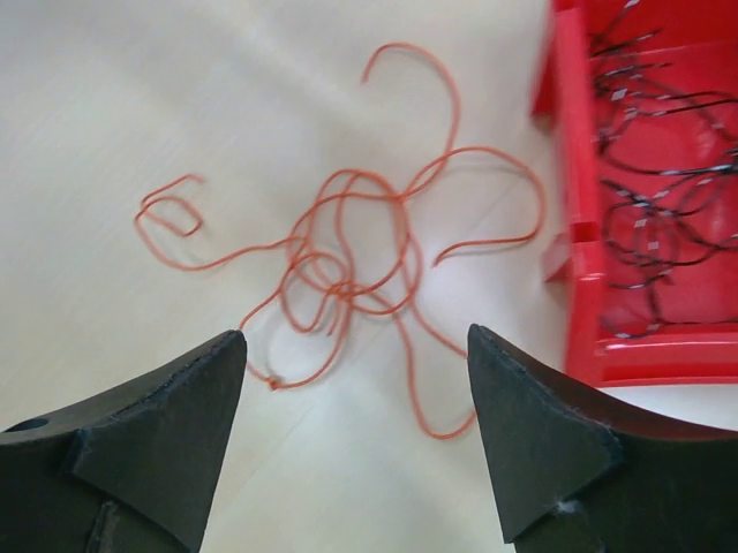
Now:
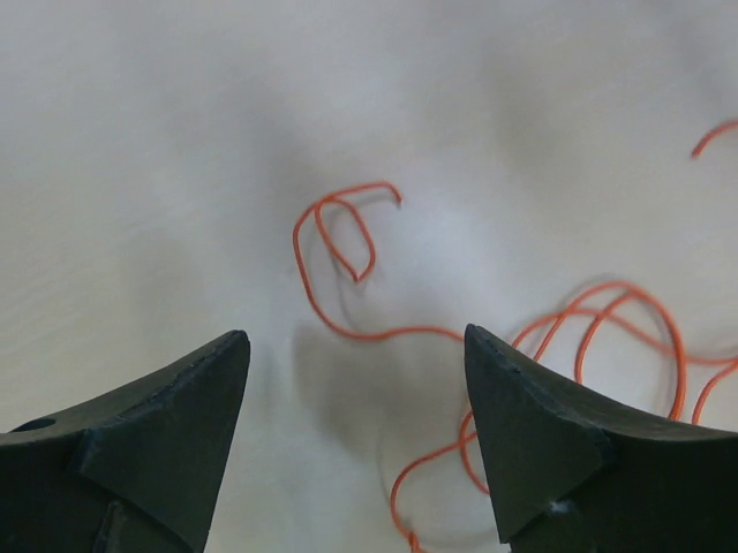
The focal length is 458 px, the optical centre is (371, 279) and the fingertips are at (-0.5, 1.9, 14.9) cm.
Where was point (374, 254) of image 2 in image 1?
[199, 216]
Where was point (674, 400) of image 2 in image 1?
[403, 229]
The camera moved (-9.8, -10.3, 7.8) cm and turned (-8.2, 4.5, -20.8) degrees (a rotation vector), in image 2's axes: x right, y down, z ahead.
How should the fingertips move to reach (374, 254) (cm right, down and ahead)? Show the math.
Same point in image 1: (199, 216)
Lens distortion: small
Without the rotation = (199, 216) rotated by (8.2, -4.5, 20.8) degrees = (198, 77)
Shift in y = 77 - 254 = -177 px
Pixels from centre = 77 - 279 = -202 px
Depth = (focal length × move down - pixels from centre × move ahead) / shift = (458 × (-10.3) - (-202) × 7.8) / (-177) = (-4717.4 - (-1575.6)) / (-177) = -3141.8 / (-177) = 17.8 cm
Right of the camera = (x - centre x) × depth / focal length = (374 - 371) × 17.8 / 458 = 0.1 cm
Down from the camera = (y - centre y) × depth / focal length = (254 - 279) × 17.8 / 458 = -1.0 cm
Offset = (right, down, depth) - fingertips = (0.1, -1.0, 17.8) - (-0.5, 1.9, 14.9) = (0.6, -2.9, 2.9) cm
Between the fingers? no
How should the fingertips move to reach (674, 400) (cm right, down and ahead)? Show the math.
Same point in image 1: (403, 229)
Lens distortion: small
Without the rotation = (403, 229) rotated by (8.2, -4.5, 20.8) degrees = (396, 172)
Shift in x = 396 - 674 = -278 px
Pixels from centre = 396 - 371 = 25 px
Depth = (focal length × move right - pixels from centre × move ahead) / shift = (458 × (-9.8) - 25 × 7.8) / (-278) = (-4488.4 - 195) / (-278) = -4683.4 / (-278) = 16.8 cm
Right of the camera ≈ 11.3 cm
Down from the camera ≈ 4.5 cm
Offset = (right, down, depth) - fingertips = (11.3, 4.5, 16.8) - (-0.5, 1.9, 14.9) = (11.8, 2.6, 1.9) cm
Between the fingers? no
